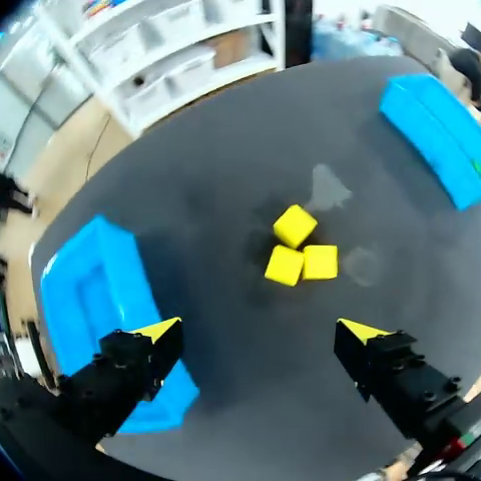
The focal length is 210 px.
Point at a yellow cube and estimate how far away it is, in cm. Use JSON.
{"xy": [294, 225], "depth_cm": 20.4}
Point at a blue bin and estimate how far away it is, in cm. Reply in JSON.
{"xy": [95, 290], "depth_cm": 23.5}
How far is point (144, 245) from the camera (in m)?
0.24
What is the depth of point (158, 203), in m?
0.26
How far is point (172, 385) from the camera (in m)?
0.17
